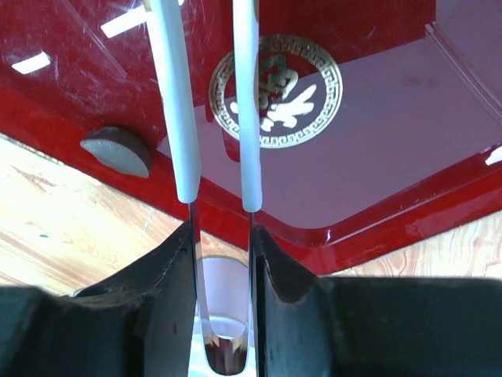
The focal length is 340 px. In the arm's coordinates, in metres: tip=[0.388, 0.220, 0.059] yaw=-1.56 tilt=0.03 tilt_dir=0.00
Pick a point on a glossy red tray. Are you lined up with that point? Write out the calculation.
Glossy red tray: at (418, 90)
Where the gripper would land: (227, 166)
Gap right in the picture ≈ 0.081 m
Gap up in the picture ≈ 0.046 m
Picture right, in the arm's axes = (cos(yaw), sin(yaw)) = (cos(-1.56), sin(-1.56)) = (0.011, -1.000)
Picture up, in the arm's axes = (-sin(yaw), cos(yaw)) = (1.000, 0.011)
Move = gap right × picture right + gap up × picture up = 0.081 × (0.011, -1.000) + 0.046 × (1.000, 0.011) = (0.047, -0.080) m
New position = tip + move = (0.388, 0.220) + (0.047, -0.080) = (0.435, 0.140) m
Length of the move = √(0.047² + (-0.080)²) = 0.093 m
Lined up (within 0.02 m)? 0.093 ≥ 0.02, so no
